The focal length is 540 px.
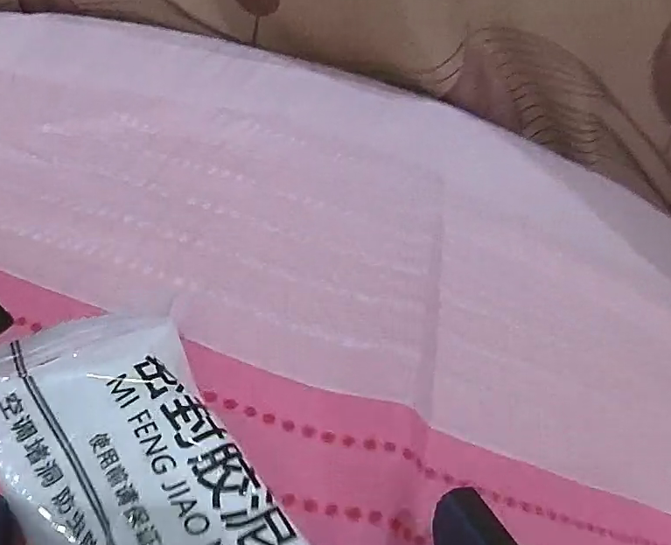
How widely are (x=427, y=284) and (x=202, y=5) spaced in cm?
22.0

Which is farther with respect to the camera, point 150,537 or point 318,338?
point 318,338

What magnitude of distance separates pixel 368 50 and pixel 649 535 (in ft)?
0.868

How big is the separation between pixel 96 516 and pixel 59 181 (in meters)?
0.136

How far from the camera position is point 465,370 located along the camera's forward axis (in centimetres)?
16.9

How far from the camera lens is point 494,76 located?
0.947 ft

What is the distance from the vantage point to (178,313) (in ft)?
0.504

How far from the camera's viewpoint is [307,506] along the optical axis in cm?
12.3

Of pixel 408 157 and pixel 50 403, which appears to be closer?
pixel 50 403

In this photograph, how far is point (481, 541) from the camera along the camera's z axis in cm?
9.1

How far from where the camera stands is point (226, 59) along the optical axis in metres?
0.283

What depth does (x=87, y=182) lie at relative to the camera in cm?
18.5

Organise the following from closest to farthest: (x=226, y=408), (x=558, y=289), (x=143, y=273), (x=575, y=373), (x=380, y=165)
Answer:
1. (x=226, y=408)
2. (x=143, y=273)
3. (x=575, y=373)
4. (x=558, y=289)
5. (x=380, y=165)

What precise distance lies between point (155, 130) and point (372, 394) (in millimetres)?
147

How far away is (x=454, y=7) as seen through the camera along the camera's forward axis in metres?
0.264

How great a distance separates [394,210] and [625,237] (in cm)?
14.7

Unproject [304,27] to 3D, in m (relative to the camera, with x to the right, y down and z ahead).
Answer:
(-0.012, -0.140, 0.285)

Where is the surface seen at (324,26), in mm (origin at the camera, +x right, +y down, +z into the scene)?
(-1, -138, 281)

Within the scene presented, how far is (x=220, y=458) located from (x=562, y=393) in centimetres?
12.5

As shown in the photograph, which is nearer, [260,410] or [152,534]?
[152,534]

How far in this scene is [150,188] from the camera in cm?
19.0

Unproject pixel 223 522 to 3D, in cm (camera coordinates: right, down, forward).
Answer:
(-2.1, 5.0, 9.8)

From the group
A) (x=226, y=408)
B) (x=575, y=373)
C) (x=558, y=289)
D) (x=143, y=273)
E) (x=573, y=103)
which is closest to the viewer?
(x=226, y=408)
